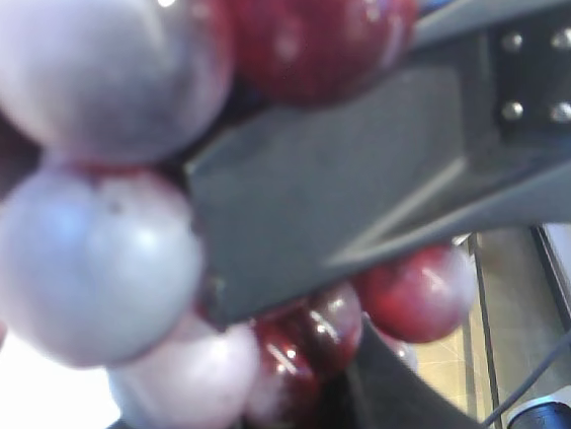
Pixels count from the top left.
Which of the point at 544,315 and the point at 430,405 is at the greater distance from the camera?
The point at 544,315
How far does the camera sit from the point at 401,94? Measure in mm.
63 millimeters
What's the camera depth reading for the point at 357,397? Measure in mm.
75 millimeters
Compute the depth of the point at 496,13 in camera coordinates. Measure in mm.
61 millimeters
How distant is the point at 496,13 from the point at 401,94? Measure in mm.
15 millimeters
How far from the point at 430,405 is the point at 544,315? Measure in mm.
2745 millimeters
